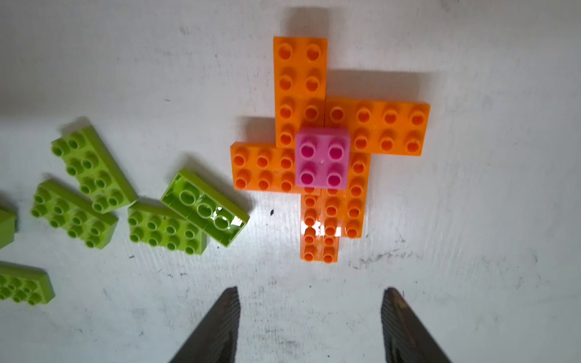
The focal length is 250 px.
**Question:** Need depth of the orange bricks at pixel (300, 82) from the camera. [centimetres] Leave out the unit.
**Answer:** 14.5

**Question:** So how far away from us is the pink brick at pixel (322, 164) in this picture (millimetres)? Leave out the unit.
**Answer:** 146

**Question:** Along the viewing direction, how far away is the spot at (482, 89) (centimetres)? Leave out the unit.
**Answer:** 15.2

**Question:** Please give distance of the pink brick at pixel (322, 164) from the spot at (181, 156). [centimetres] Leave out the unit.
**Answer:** 11.9

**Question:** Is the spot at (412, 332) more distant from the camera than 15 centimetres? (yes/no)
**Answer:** No.

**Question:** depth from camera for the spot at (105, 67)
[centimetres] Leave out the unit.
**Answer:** 18.1

